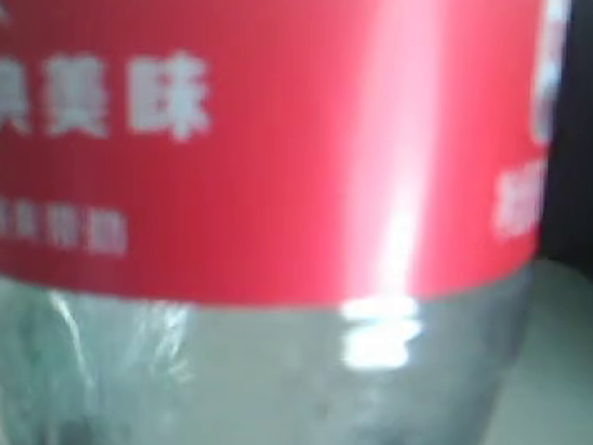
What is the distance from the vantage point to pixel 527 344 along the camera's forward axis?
37.7 cm

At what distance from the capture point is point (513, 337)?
1.218ft

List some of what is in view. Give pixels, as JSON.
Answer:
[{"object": "red label", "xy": [229, 137]}]

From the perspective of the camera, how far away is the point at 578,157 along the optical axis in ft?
1.00

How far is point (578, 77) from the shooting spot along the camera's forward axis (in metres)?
0.30

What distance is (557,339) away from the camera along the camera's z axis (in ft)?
1.25

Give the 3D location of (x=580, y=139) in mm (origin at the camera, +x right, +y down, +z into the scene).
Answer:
(100, -29, 305)

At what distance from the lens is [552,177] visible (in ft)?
1.02

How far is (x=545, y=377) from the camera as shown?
38.0cm

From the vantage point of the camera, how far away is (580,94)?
30.3 centimetres
